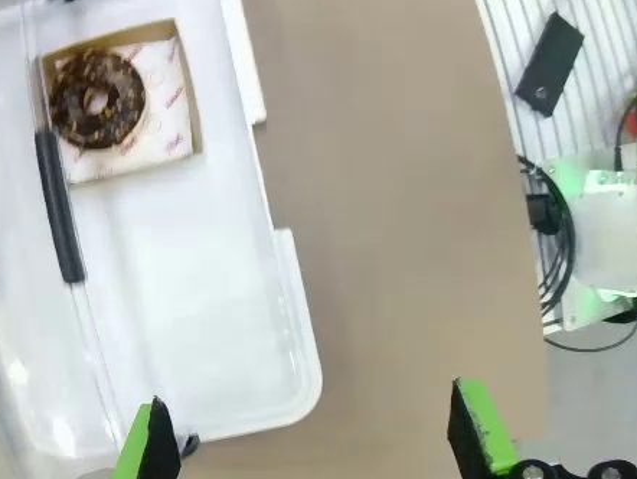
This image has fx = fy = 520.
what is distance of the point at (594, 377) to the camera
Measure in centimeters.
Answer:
134.7
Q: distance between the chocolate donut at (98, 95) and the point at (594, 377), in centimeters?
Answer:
146.0
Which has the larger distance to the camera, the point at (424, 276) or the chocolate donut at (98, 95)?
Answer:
point at (424, 276)
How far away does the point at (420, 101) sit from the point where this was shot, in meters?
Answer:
0.499
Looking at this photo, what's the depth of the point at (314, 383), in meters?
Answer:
0.474
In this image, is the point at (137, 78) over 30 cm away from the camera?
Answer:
yes
